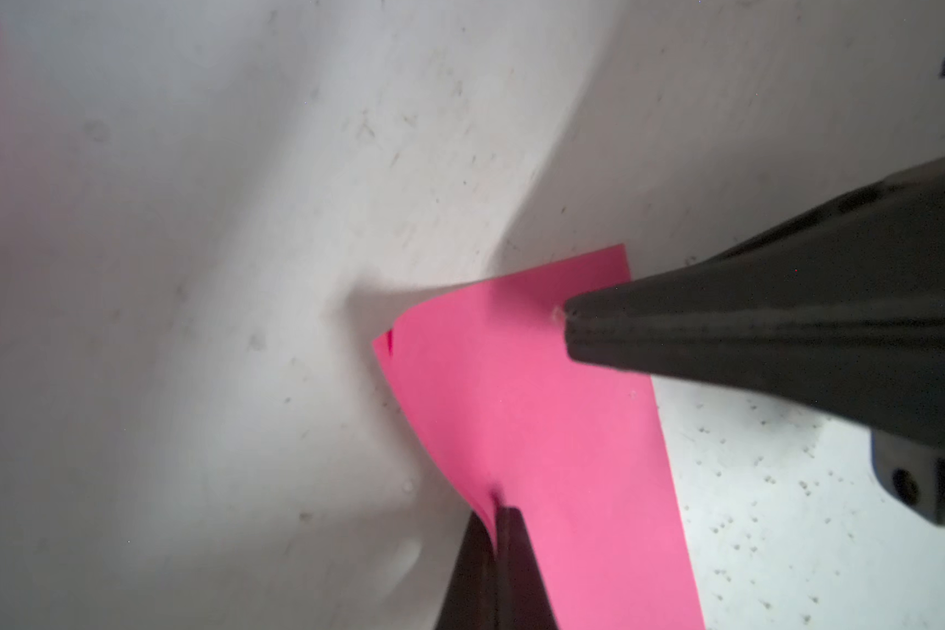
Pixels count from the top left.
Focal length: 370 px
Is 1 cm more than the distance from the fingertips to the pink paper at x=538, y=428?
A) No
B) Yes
A) No
